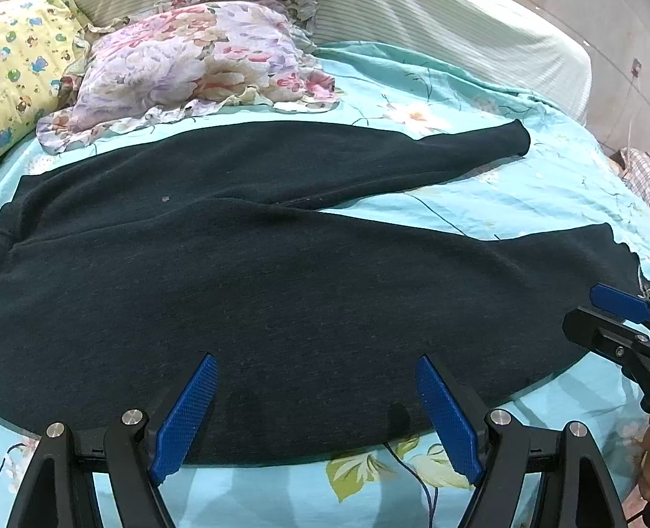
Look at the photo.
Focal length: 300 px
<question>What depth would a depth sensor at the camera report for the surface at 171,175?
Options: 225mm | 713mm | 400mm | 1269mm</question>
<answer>225mm</answer>
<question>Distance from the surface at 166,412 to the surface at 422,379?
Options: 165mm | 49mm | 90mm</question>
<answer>90mm</answer>
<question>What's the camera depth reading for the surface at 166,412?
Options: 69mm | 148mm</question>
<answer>69mm</answer>
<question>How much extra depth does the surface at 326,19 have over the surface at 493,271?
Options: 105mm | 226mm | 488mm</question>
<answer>226mm</answer>
